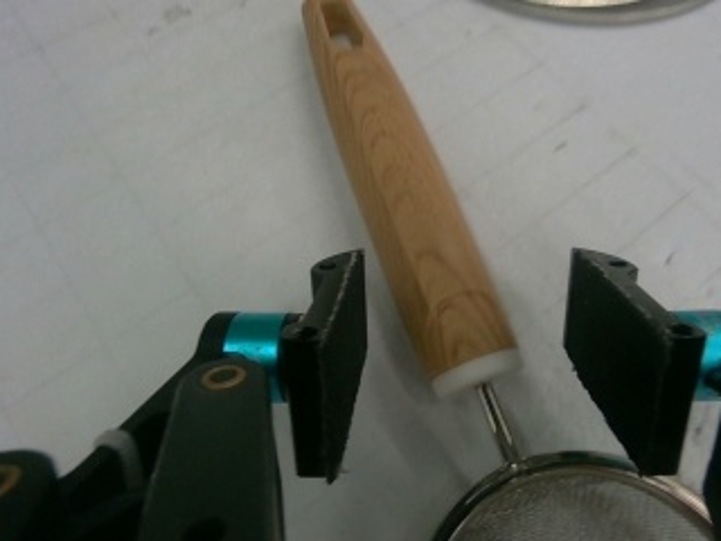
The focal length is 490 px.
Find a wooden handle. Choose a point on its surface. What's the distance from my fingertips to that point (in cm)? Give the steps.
Where the fingertips would meet: pixel (454, 298), depth ≈ 11.2 cm
Wooden handle: pixel (413, 204), depth ≈ 10.5 cm
Ahead = object depth − fingertip depth = 10.5 − 11.2 = -0.7 cm
Right of the fingertips ≈ -0.9 cm
Down from the fingertips ≈ -2.1 cm
Straight-line distance = √(ahead² + right² + down²) = √((-0.7)² + (-0.9)² + (-2.1)²) = 2.4 cm
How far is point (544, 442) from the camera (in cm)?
10.9
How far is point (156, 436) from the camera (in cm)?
6.5
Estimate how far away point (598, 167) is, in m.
0.136
